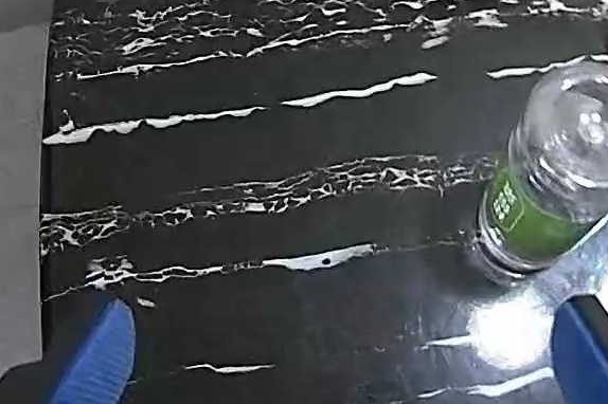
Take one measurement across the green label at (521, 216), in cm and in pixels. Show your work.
Physical span ~ 4.6 cm
Edge pixels: (487, 191), (567, 249)
Span in pixels = sqrt((567 - 487)**2 + (249 - 191)**2) = 99 px
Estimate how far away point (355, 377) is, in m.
0.32
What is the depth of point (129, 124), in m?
0.39
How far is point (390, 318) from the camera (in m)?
0.34
